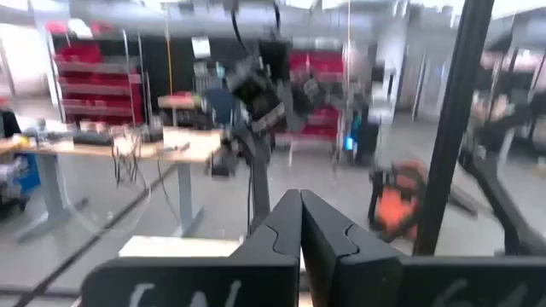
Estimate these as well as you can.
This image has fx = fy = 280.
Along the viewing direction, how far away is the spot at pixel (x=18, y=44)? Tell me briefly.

Measured from the camera, the spot at pixel (x=18, y=44) is 161.7 inches away.

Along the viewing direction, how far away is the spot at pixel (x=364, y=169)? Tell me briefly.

Measured from the camera, the spot at pixel (x=364, y=169) is 168.4 inches away.

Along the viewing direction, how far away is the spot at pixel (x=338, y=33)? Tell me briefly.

Measured from the camera, the spot at pixel (x=338, y=33) is 176.6 inches away.

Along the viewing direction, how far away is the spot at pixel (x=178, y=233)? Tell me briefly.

Measured from the camera, the spot at pixel (x=178, y=233) is 94.9 inches away.

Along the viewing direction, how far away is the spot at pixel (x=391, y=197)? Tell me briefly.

Measured from the camera, the spot at pixel (x=391, y=197) is 96.6 inches away.

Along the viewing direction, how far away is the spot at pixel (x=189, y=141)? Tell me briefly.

Measured from the camera, the spot at pixel (x=189, y=141) is 88.8 inches away.

